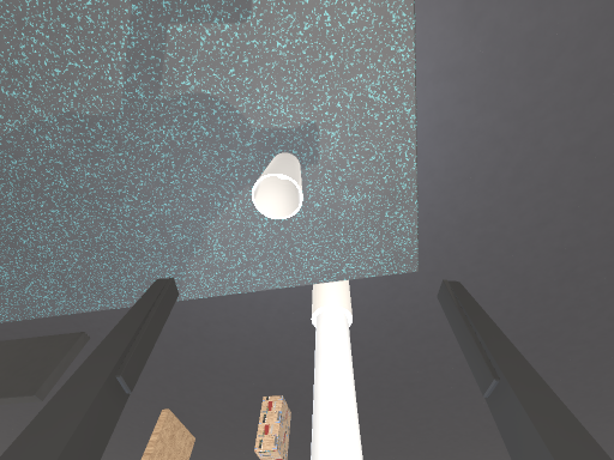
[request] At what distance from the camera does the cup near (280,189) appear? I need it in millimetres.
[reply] About 470 millimetres
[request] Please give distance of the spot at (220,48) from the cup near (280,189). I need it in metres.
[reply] About 0.205 metres
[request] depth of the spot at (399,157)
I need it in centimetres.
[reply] About 47.0 centimetres
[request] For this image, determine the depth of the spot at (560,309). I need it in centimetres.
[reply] About 177.5 centimetres
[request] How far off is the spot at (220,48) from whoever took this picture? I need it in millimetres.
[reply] About 400 millimetres
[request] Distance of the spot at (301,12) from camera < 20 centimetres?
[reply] No
